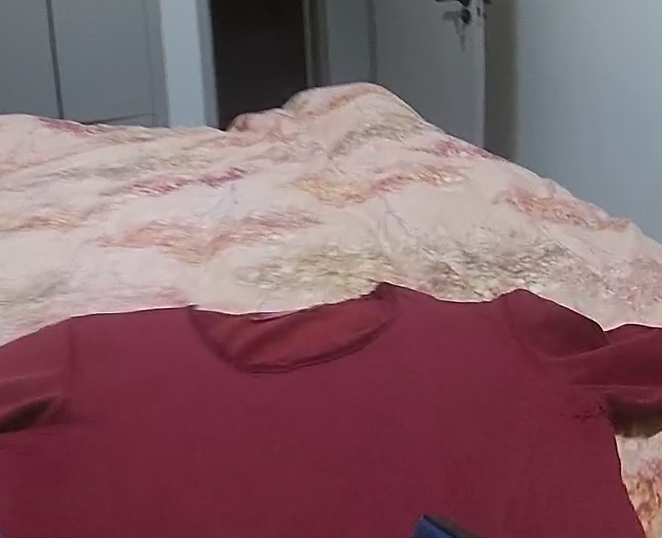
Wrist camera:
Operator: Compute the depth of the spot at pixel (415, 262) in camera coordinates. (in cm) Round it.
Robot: 66 cm
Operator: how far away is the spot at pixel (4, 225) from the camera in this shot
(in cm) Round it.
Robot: 86 cm
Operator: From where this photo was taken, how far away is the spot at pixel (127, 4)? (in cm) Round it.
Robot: 254 cm
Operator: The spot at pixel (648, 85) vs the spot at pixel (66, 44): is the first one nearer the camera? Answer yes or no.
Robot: Yes
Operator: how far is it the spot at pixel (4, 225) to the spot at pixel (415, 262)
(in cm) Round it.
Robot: 60 cm
